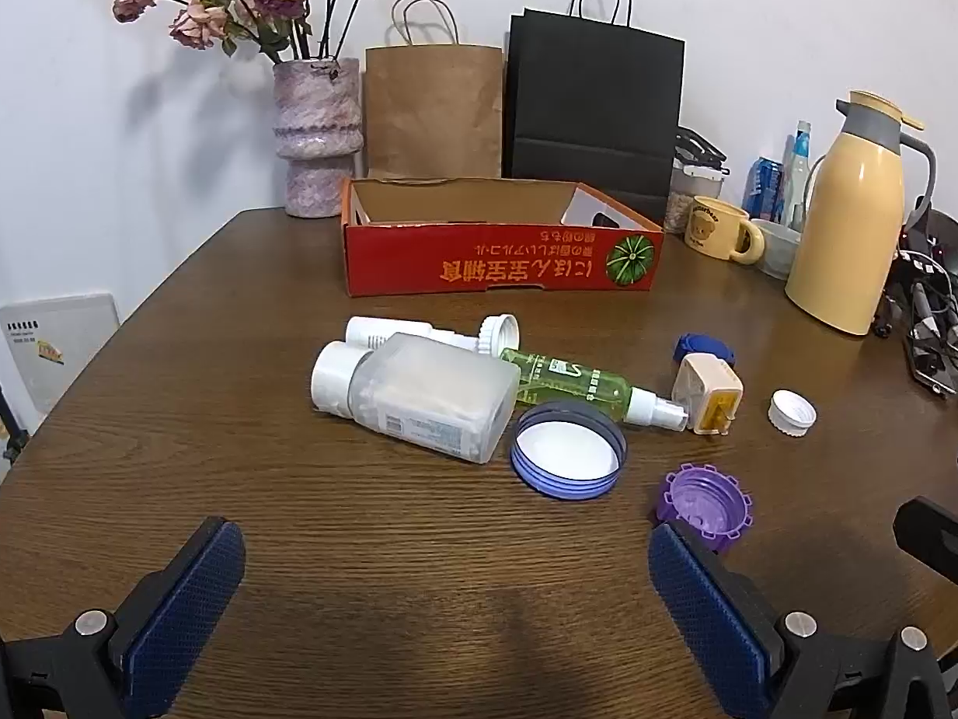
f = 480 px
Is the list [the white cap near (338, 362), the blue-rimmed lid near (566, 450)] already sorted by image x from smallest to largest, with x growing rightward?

yes

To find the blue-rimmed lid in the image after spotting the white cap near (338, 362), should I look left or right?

right

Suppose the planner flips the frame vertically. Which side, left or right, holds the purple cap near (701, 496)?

right

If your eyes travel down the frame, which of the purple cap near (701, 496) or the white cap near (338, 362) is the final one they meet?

the purple cap

